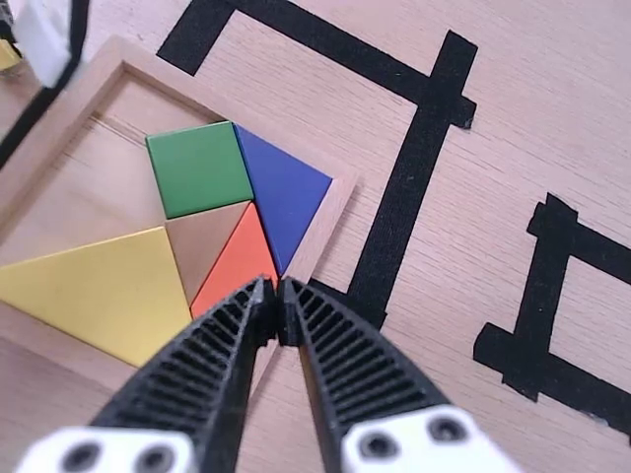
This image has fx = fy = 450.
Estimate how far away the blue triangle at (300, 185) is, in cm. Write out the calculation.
Real size ~ 3.5 cm
Endpoints: (254, 201), (329, 176)
Size in the image = sqrt((329 - 254)**2 + (201 - 176)**2) = 79 px
Distance = focal length * real size / size in the image = 450 * 3.5 / 79 = 19.9 cm
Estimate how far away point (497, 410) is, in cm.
19.2
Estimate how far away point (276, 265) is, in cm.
18.1
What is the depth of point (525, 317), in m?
0.206
